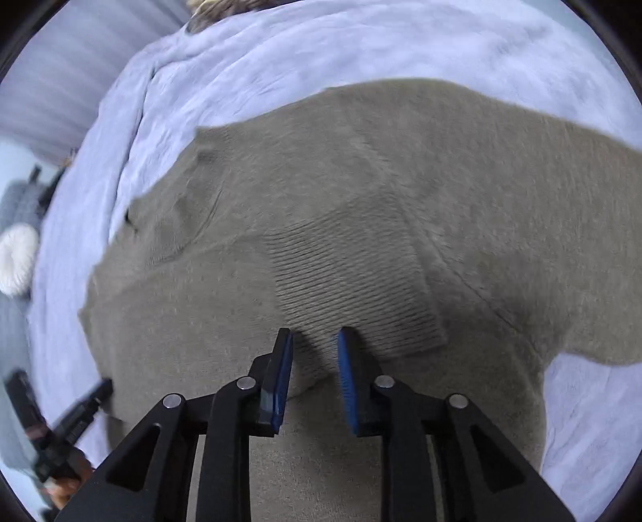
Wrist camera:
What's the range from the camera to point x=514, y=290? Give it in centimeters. about 9.5cm
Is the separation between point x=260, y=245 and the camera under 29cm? yes
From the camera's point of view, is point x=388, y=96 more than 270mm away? no
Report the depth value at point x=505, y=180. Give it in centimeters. about 10.4cm
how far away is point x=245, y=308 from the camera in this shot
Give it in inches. about 5.4in
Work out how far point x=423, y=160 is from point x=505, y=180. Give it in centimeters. about 5.1cm
